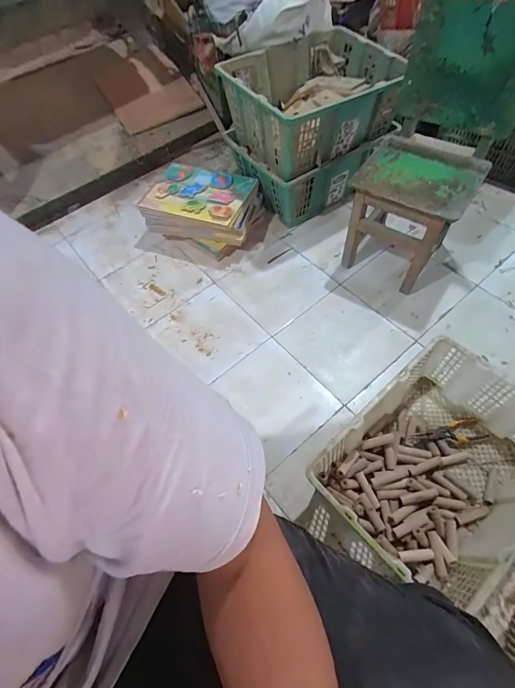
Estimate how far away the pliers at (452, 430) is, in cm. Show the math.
Opposite edges: (409, 439), (475, 425)
Actual size across the view: about 16.6 cm
Size in pixels = sqrt((475 - 409)^2 + (439 - 425)^2) = 67 px
Focal length: about 360 px
Distance from the camera = focal length * actual size / size in pixels = 360 * 16.6 / 67 = 89.2 cm
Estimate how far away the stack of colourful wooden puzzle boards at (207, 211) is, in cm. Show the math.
Opposite edges: (155, 183), (253, 225)
Actual size across the view: about 38.0 cm
Size in pixels = sqrt((253 - 155)^2 + (225 - 183)^2) = 107 px
Distance from the camera = focal length * actual size / size in pixels = 360 * 38.0 / 107 = 127.9 cm
